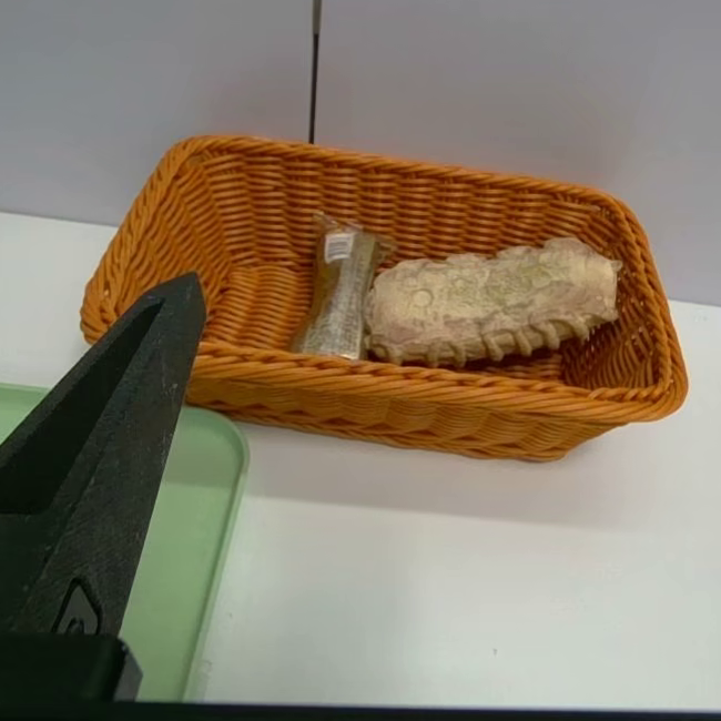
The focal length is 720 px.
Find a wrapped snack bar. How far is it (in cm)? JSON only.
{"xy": [338, 294], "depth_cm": 41.4}
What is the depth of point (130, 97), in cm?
44.9
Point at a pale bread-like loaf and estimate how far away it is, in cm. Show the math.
Location: (490, 300)
Edges: (364, 324), (616, 286)
Span in pixels = sqrt((616 - 364)^2 + (324 - 286)^2) = 255 px
Actual span ≈ 14.4 cm
Depth = focal length * actual span / span in pixels = 720 * 14.4 / 255 = 40.7 cm
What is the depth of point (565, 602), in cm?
35.7
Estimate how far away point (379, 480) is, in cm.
39.4
